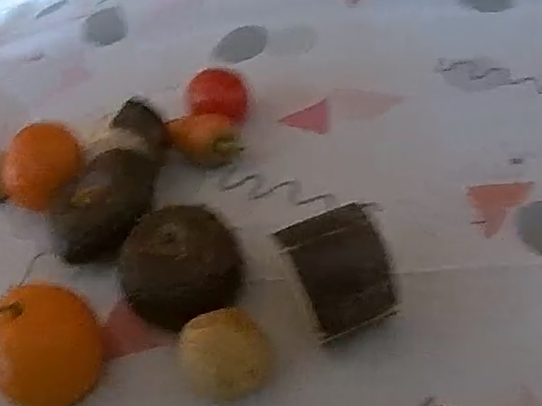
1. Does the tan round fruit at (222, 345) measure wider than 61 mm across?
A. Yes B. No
B
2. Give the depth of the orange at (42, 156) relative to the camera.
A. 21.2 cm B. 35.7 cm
A
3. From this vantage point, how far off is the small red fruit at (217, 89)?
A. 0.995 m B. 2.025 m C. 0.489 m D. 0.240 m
D
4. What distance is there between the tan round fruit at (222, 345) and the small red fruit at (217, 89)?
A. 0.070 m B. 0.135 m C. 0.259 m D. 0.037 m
B
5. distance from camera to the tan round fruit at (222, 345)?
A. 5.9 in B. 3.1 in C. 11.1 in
A
